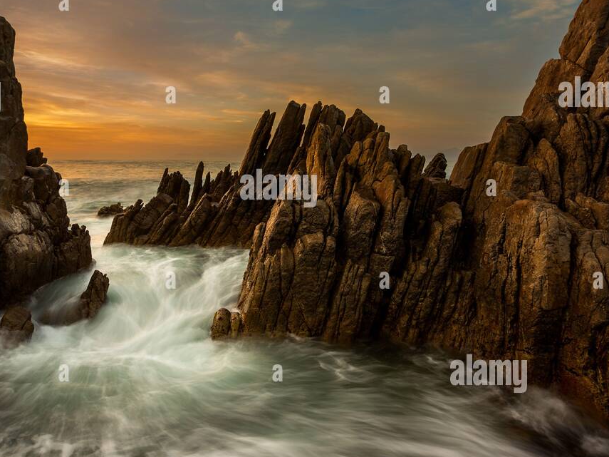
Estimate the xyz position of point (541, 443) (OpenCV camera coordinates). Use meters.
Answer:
(6.40, 5.83, 11.81)

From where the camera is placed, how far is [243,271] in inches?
919

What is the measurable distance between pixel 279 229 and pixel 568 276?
9.63 metres

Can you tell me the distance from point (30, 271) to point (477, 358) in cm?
1846

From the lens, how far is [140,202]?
105 feet

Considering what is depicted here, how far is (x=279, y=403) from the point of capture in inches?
535

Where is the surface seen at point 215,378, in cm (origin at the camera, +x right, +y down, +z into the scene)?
(-321, 534, 1473)

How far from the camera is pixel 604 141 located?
15959 mm

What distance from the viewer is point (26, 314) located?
53.1ft

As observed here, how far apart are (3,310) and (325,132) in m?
15.8

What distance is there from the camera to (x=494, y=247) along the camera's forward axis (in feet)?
49.1

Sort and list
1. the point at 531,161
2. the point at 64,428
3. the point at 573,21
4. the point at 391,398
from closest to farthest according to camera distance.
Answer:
the point at 64,428 < the point at 391,398 < the point at 531,161 < the point at 573,21

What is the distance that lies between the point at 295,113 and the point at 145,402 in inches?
869

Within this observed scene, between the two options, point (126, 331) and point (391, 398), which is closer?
point (391, 398)

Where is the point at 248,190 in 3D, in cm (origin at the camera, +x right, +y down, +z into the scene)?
(-404, -276, 2948)

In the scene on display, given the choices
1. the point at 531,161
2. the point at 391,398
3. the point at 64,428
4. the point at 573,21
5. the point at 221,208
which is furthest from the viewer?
the point at 221,208

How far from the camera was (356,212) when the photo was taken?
53.5ft

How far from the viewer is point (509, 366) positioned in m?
14.1

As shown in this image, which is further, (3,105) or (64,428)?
(3,105)

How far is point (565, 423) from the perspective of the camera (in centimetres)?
1234

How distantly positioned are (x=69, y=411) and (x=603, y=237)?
17.1m

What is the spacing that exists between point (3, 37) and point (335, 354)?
20817 millimetres

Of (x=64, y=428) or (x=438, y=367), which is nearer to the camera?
(x=64, y=428)
